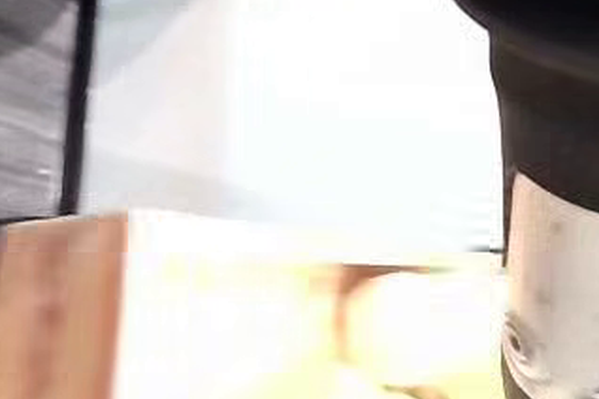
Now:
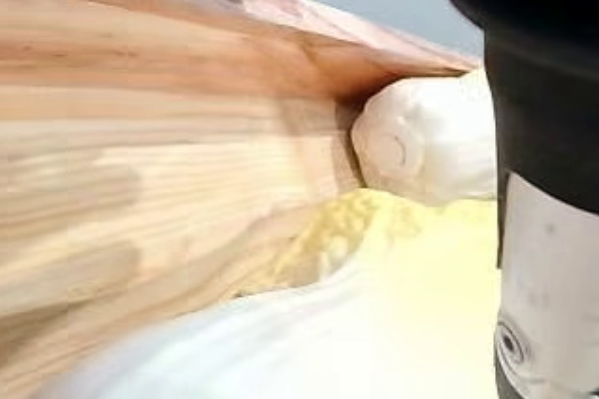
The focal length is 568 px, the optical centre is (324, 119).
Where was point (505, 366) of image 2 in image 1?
on the gripper
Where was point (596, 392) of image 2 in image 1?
on the gripper
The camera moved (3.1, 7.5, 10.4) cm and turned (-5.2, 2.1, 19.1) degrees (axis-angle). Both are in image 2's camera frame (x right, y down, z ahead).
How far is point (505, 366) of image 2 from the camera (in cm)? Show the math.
Same point in image 1: it moves with the camera, so can't triangulate
Depth ≈ 10.1 cm
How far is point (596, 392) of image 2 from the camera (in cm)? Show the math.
Same point in image 1: it moves with the camera, so can't triangulate
Depth ≈ 9.0 cm
